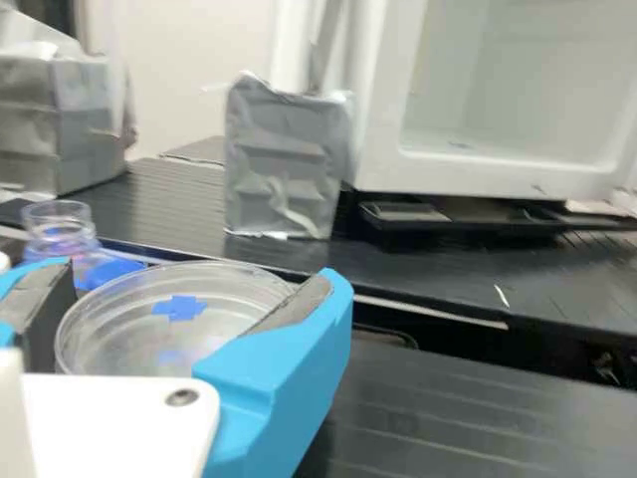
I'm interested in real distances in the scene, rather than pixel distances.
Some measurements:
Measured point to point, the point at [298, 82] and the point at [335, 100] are 31 millimetres apart.
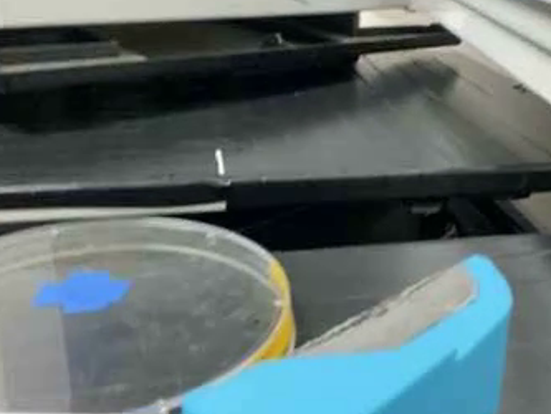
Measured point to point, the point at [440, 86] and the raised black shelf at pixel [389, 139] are 113 millimetres apart.
